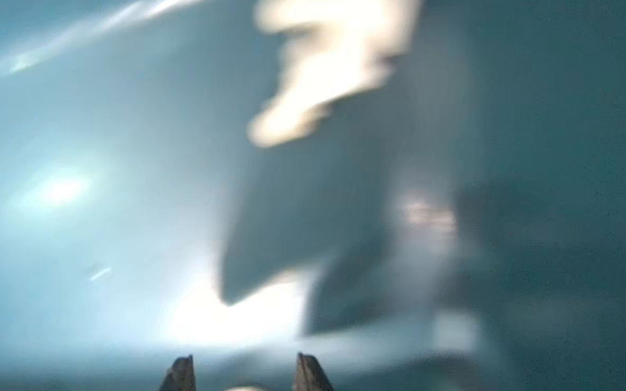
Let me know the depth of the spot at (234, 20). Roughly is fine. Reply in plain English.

From the lens, the spot at (234, 20) is about 3 in away.

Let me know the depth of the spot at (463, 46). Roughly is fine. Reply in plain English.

From the lens, the spot at (463, 46) is about 3 in away.

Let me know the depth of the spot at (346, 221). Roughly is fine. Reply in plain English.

From the lens, the spot at (346, 221) is about 4 in away.

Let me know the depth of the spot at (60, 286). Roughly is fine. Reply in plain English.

From the lens, the spot at (60, 286) is about 5 in away.

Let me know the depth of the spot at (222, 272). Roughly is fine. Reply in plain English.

From the lens, the spot at (222, 272) is about 4 in away.

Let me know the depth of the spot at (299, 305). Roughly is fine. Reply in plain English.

From the lens, the spot at (299, 305) is about 4 in away.

